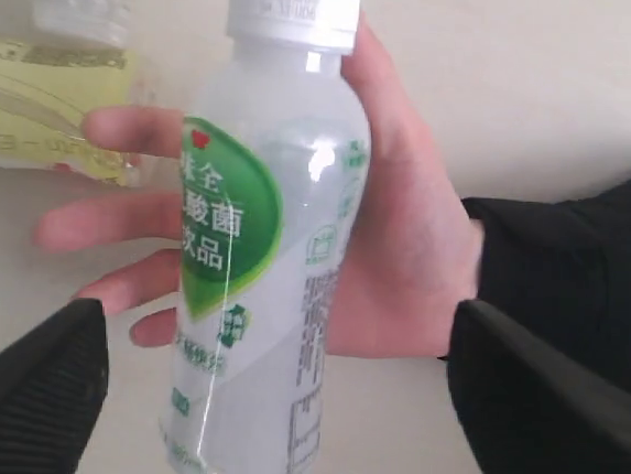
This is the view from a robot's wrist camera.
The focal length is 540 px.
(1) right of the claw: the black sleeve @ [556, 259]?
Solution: yes
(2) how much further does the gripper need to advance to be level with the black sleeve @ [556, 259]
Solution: I'd say 9 cm.
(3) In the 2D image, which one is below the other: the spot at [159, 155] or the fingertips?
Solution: The fingertips appear below the spot at [159, 155] in the 2D image.
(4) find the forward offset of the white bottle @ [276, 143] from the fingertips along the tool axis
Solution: 4 cm in the pointing direction.
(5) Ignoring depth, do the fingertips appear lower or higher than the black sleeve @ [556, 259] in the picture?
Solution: The fingertips are lower in the picture.
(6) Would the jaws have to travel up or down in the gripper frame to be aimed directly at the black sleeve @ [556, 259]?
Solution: It's down in the gripper's frame.
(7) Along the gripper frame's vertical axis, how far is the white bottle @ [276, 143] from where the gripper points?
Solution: It's 3 cm up in the gripper's frame.
